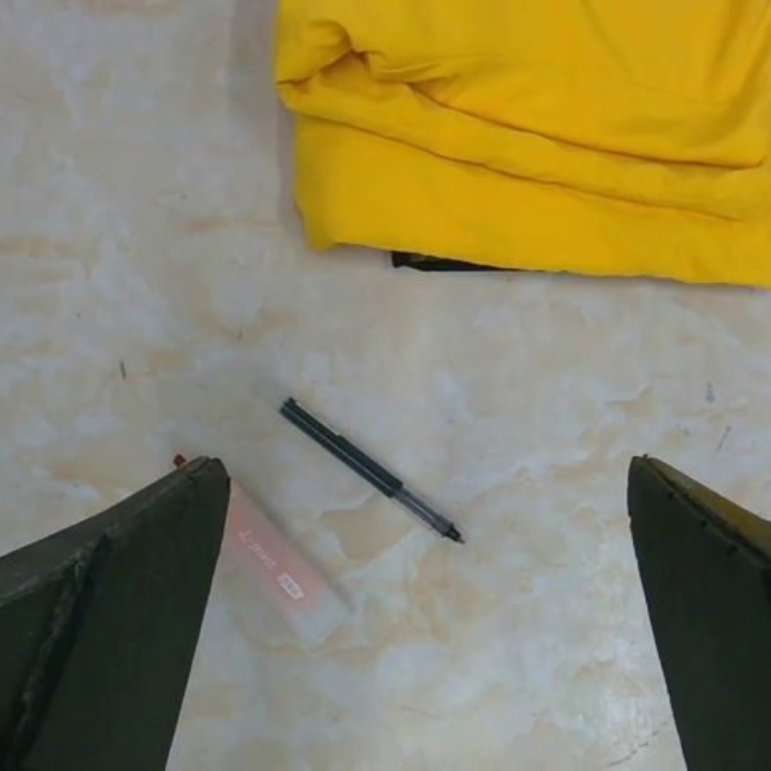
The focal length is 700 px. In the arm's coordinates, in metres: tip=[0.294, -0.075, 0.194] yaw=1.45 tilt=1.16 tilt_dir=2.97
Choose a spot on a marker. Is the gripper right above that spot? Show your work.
Marker: pixel (383, 481)
Spot straight below the gripper: (380, 537)
Error right in the image ≈ 0.000 m
Error up in the image ≈ 0.025 m
Image right, in the arm's axes = (cos(yaw), sin(yaw)) = (cos(1.45), sin(1.45)) = (0.121, 0.993)
Image up, in the arm's axes = (-sin(yaw), cos(yaw)) = (-0.993, 0.121)
Move = error right × image right + error up × image up = 0.000 × (0.121, 0.993) + 0.025 × (-0.993, 0.121) = (-0.025, 0.003) m
Goal = tip + move = (0.294, -0.075) + (-0.025, 0.003) = (0.269, -0.072) m
Length of the move = √((-0.025)² + 0.003²) = 0.025 m
Lined up (within 0.02 m)? 0.025 ≥ 0.02, so no
